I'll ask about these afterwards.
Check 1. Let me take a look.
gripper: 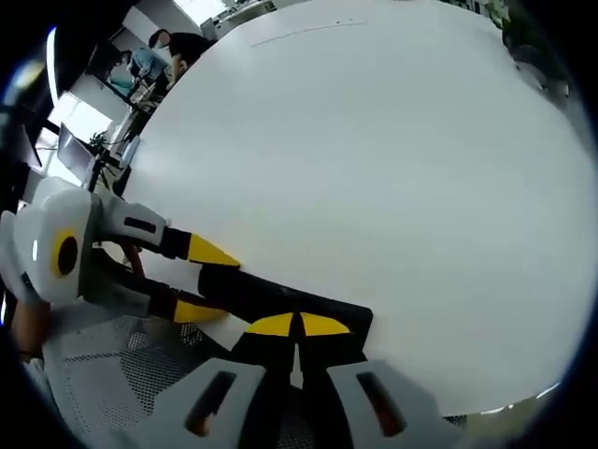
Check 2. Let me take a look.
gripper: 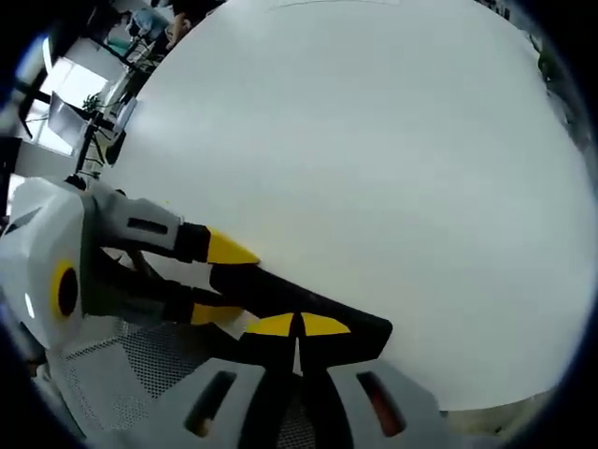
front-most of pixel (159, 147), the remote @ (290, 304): the remote @ (290, 304)
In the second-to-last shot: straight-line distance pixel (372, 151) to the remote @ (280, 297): 5.4 inches
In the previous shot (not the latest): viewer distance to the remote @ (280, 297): 5.3 inches
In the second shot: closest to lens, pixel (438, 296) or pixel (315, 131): pixel (438, 296)
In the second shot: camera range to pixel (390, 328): 4.3 inches
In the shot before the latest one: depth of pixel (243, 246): 6.7 inches
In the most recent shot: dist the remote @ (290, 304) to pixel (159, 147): 11.9 inches
